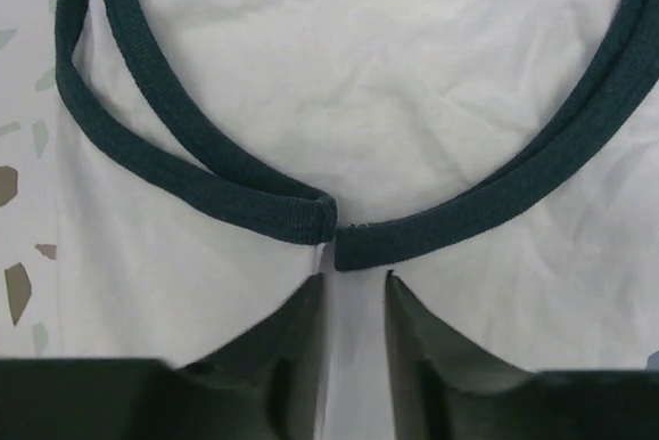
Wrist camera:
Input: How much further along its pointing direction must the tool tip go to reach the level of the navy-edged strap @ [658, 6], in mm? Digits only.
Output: 85
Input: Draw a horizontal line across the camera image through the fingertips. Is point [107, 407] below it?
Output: yes
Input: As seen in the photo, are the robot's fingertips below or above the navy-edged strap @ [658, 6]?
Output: below
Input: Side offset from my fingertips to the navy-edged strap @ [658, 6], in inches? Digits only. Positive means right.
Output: 4.4
